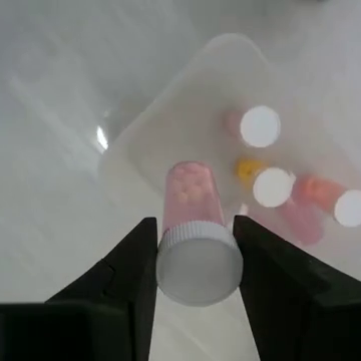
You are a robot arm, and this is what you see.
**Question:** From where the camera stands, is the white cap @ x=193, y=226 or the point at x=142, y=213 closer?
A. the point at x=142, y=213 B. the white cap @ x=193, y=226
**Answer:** B

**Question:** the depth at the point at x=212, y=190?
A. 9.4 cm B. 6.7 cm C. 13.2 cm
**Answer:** C

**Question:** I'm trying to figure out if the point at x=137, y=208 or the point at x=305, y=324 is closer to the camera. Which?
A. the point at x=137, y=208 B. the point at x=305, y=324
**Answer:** B

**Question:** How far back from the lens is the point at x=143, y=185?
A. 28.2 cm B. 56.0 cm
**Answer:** A

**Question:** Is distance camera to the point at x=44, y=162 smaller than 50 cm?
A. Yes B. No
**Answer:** A

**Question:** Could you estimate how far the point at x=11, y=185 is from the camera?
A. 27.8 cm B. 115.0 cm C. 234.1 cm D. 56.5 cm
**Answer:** A

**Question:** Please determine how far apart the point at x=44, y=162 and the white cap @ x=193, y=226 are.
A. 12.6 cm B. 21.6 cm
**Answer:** B

